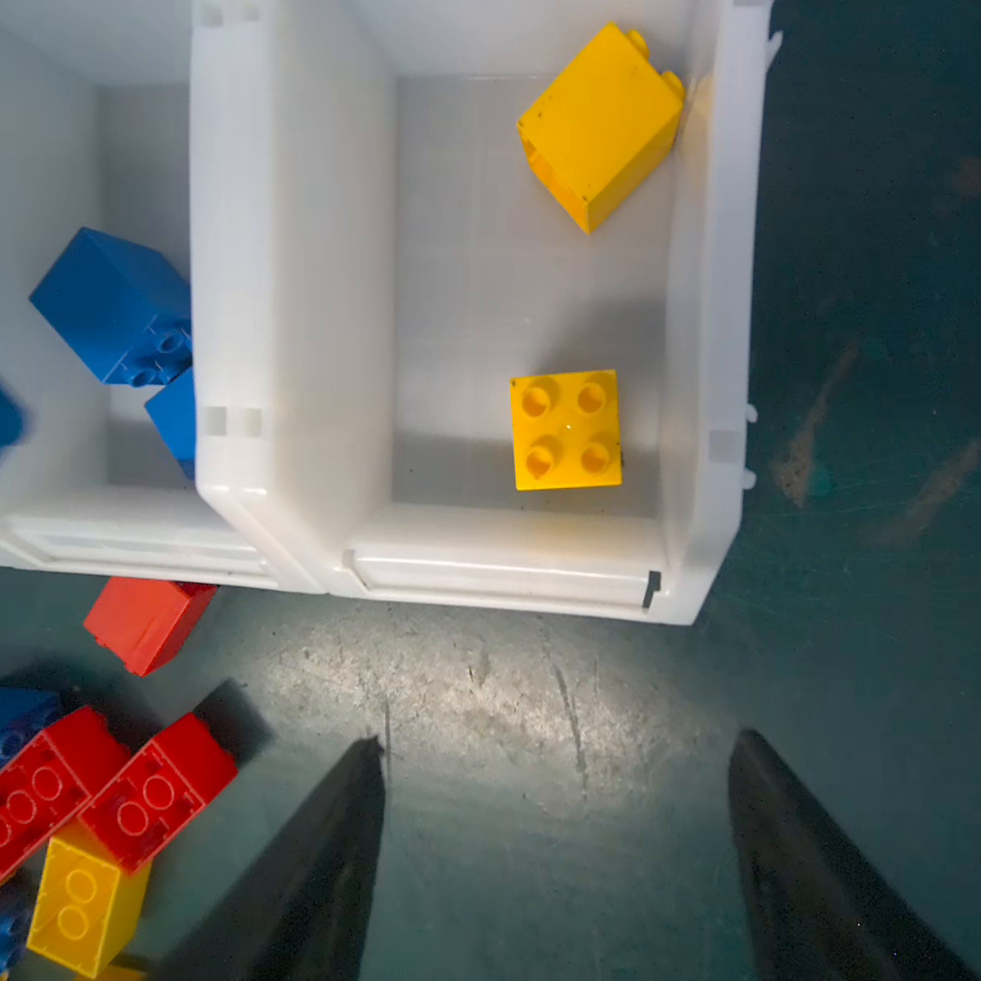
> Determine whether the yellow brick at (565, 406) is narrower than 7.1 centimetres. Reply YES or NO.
YES.
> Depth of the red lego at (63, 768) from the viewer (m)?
Approximately 0.22 metres.
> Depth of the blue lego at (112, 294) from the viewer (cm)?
Approximately 18 centimetres.
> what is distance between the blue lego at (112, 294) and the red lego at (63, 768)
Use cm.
Approximately 18 centimetres.
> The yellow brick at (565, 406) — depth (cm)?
Approximately 16 centimetres.
